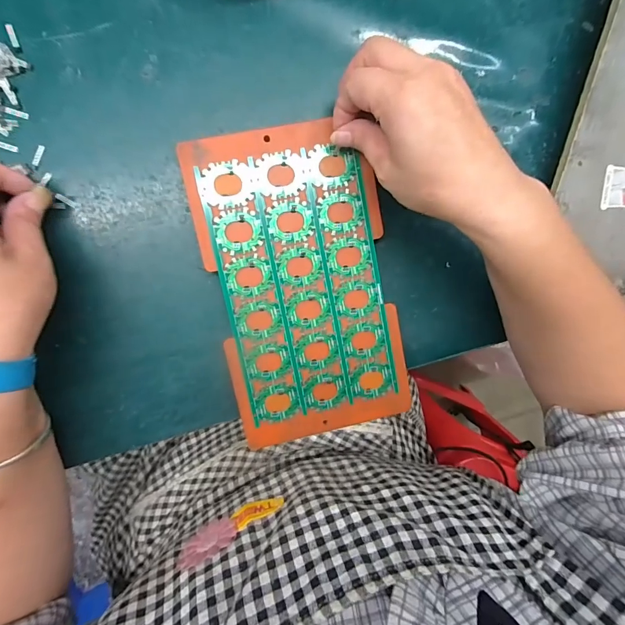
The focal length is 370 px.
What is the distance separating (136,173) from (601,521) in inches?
14.89

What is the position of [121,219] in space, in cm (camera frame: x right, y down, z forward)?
(-14.4, -7.0, 27.7)

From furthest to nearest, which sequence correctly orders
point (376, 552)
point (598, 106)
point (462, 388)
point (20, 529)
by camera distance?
point (462, 388) → point (598, 106) → point (20, 529) → point (376, 552)

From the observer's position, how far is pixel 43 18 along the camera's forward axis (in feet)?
0.841

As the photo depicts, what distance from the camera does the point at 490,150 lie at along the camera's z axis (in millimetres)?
208

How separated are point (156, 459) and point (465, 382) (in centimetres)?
100.2

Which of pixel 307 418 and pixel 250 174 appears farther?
pixel 307 418

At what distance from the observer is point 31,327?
0.226 meters

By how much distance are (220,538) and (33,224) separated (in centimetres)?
24.0

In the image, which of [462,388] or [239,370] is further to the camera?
[462,388]

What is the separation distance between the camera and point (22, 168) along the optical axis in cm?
26.2

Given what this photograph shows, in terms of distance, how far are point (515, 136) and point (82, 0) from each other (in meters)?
0.343

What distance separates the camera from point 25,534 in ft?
0.817

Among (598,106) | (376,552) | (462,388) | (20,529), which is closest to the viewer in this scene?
(376,552)

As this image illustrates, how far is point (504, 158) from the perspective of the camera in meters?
0.211

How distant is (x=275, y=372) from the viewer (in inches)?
11.45

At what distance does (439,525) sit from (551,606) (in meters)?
0.060

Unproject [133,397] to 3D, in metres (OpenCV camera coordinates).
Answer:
(-0.143, 0.068, 0.294)

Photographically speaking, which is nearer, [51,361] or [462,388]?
[51,361]

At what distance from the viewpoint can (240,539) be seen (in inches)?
9.11

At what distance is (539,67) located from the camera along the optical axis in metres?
0.300

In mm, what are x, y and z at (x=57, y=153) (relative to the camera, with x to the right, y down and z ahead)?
(-185, -115, 266)

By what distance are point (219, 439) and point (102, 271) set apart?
0.185 metres
